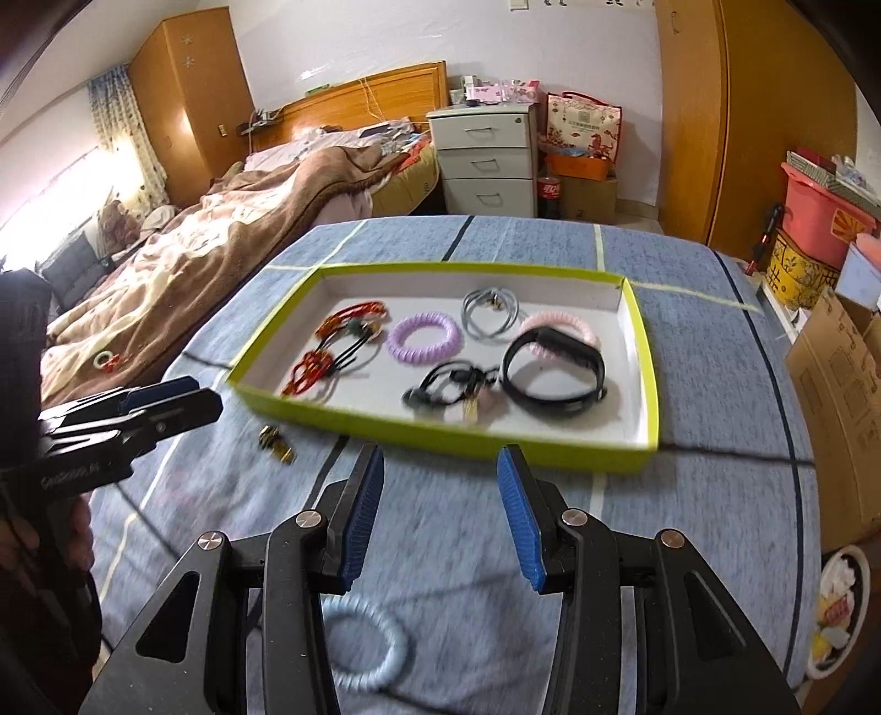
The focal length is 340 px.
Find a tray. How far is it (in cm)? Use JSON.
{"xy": [439, 286], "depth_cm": 28.4}
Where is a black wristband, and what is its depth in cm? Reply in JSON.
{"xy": [570, 348], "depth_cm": 19.6}
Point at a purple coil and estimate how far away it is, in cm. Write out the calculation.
Location: (441, 351)
Endpoints: (386, 343), (461, 333)
Apparent size = √((461 - 386)² + (343 - 333)²) = 76 px
Actual size ≈ 5.6 cm
Depth = focal length × actual size / apparent size = 340 × 5.6 / 76 = 25.1 cm
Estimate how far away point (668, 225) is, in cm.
113.1
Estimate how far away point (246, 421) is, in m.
0.229
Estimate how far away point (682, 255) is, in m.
0.287
